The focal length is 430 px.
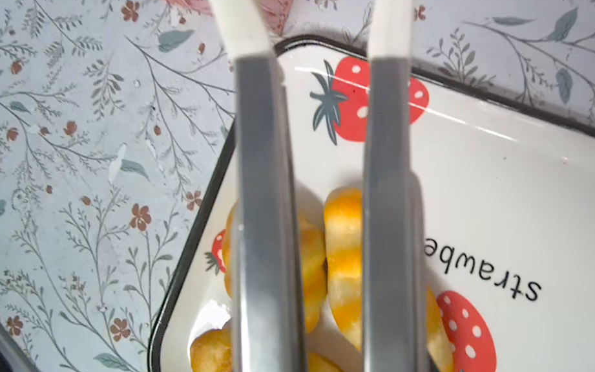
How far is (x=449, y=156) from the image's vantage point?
29.1 cm

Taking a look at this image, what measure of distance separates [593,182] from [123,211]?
1.117 ft

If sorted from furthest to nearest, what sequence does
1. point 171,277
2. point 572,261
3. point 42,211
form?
point 42,211 > point 171,277 > point 572,261

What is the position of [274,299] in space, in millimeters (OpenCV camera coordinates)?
(-3, 14, 64)

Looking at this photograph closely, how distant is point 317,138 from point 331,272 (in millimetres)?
91

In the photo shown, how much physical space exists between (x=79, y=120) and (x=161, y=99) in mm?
76

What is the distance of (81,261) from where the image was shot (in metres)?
0.370

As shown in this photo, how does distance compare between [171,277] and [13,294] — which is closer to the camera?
[171,277]

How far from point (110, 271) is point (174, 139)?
0.106 m

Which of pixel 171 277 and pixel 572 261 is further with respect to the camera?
pixel 171 277

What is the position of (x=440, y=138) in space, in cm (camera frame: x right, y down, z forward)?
(10.1, -3.2, 29.3)

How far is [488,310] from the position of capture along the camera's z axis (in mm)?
283

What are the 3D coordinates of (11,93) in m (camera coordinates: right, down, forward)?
(-0.249, -0.079, 0.399)

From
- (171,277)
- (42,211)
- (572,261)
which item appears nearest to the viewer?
(572,261)

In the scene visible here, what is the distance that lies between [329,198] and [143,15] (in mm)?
223

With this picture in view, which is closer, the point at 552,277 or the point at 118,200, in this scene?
the point at 552,277

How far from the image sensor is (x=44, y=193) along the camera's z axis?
0.383 meters

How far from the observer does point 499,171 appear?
0.282 metres

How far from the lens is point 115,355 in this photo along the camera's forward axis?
35.7cm

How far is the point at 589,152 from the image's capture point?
262 mm

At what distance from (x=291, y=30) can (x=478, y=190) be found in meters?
0.179

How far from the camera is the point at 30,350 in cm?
37.8

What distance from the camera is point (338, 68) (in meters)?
0.311
